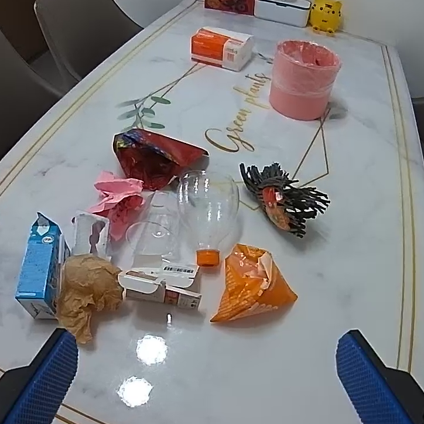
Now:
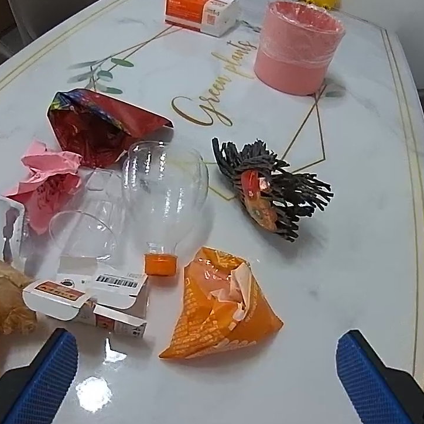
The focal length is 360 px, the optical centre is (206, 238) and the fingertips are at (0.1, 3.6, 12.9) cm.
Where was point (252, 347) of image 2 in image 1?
[275, 311]
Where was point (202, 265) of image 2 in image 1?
[238, 256]
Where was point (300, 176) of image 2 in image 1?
[304, 189]
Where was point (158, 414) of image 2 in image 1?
[210, 361]
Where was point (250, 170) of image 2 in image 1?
[269, 187]
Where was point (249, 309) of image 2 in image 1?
[271, 282]
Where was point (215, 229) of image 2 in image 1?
[246, 230]
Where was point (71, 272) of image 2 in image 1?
[143, 266]
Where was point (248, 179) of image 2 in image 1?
[267, 193]
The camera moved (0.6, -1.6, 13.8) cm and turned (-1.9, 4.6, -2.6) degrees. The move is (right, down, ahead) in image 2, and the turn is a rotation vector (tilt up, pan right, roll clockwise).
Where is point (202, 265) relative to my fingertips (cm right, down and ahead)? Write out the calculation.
In image 1: (238, 256)
Lens distortion: small
Corrected for the turn = (238, 256) rotated by (1.9, -4.6, 2.6) degrees = (208, 245)
Shift in y = 245 - 265 = -20 px
Pixels from centre = 245 - 238 = 7 px
Depth = (focal length * move down - pixels from centre * move ahead) / shift = (360 * (-1.6) - 7 * 13.8) / (-20) = (-576 - 96.6) / (-20) = -672.6 / (-20) = 33.6 cm
Right of the camera = (x - centre x) * depth / focal length = (202 - 206) * 33.6 / 360 = -0.4 cm
Down from the camera = (y - centre y) * depth / focal length = (265 - 238) * 33.6 / 360 = 2.5 cm
From the fingertips = (right, down, depth) - fingertips = (-0.4, 2.5, 33.6) - (0.1, 3.6, 12.9) = (-0.5, -1.1, 20.7) cm
Between the fingers? no
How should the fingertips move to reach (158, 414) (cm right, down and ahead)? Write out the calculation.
In image 1: (210, 361)
Lens distortion: too large to triangulate
Depth: about 27.5 cm
Right of the camera: about -4.1 cm
Down from the camera: about 14.8 cm
From the fingertips = (right, down, depth) - fingertips = (-4.1, 14.8, 27.5) - (0.1, 3.6, 12.9) = (-4.2, 11.2, 14.6) cm
Between the fingers? no
